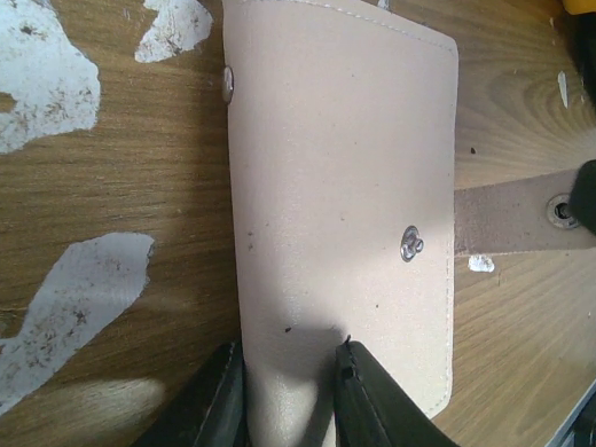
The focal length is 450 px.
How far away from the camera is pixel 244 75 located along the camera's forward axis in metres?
0.08

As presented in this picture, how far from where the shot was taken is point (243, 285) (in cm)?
8.3

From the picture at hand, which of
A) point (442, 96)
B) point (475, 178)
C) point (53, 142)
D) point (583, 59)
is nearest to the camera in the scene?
point (53, 142)

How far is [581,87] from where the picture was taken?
0.838ft

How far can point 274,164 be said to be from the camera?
0.08 m

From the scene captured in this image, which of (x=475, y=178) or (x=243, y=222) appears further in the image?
(x=475, y=178)

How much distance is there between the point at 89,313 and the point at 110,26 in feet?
0.16

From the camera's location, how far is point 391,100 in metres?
0.10

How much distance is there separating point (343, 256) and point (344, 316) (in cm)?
1.3

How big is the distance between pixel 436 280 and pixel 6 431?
100mm

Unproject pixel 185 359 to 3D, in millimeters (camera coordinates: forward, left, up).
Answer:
(90, 23, -27)

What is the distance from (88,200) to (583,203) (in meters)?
0.11

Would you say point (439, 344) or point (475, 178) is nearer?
point (439, 344)

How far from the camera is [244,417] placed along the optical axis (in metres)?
0.09

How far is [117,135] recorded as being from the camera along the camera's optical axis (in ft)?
0.25

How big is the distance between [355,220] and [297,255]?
18mm

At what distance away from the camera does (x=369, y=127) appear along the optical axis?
0.308 feet

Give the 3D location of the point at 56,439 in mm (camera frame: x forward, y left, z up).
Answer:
(74, 40, -36)

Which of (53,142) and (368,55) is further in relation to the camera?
(368,55)

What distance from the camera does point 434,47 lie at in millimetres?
110

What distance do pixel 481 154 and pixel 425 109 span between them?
0.08 metres

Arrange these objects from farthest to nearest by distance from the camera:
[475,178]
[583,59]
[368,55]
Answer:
[583,59]
[475,178]
[368,55]

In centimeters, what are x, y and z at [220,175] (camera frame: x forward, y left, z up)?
(9.1, 1.6, 1.0)
